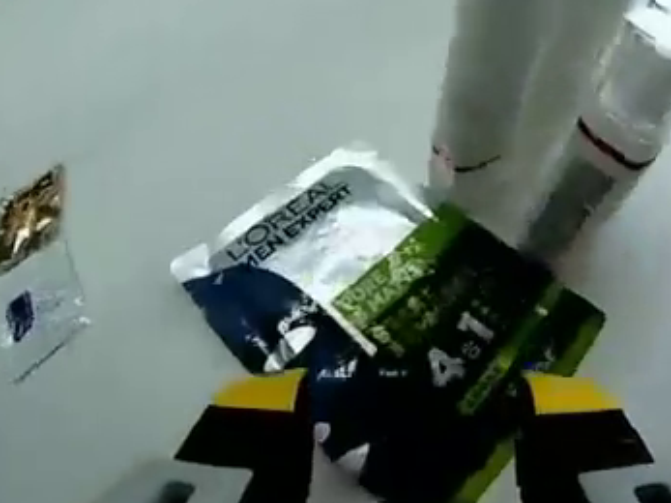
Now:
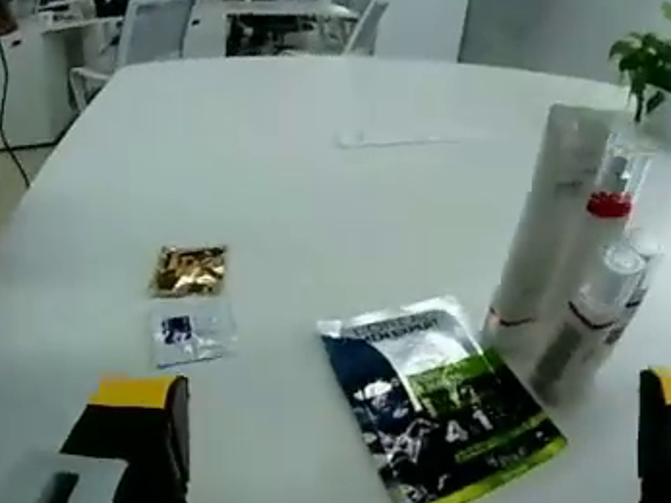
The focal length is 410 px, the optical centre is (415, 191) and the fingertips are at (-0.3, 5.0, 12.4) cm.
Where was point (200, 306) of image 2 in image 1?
[40, 267]
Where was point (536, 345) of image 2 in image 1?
[519, 193]
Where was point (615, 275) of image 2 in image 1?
[669, 69]
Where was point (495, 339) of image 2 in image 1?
[452, 191]
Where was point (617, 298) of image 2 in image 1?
[668, 111]
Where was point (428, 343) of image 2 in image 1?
[345, 230]
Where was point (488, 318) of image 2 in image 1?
[432, 163]
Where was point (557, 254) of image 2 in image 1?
[533, 47]
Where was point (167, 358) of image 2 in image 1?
[21, 365]
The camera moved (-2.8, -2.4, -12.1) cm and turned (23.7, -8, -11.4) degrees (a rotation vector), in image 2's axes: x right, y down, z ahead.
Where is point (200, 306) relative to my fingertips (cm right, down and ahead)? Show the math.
Same point in image 1: (40, 267)
Lens distortion: too large to triangulate
Depth by eye ≈ 27.6 cm
Right of the camera ≈ -16.6 cm
Down from the camera ≈ 8.9 cm
Offset = (right, down, depth) - fingertips = (-16.6, 8.9, 27.6) - (-0.3, 5.0, 12.4) = (-16.3, 3.9, 15.2) cm
Between the fingers? no
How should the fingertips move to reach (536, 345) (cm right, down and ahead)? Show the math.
Same point in image 1: (519, 193)
Lens distortion: too large to triangulate
Depth by eye ≈ 29.1 cm
Right of the camera ≈ 9.3 cm
Down from the camera ≈ 11.9 cm
Offset = (right, down, depth) - fingertips = (9.3, 11.9, 29.1) - (-0.3, 5.0, 12.4) = (9.6, 6.9, 16.7) cm
Between the fingers? no
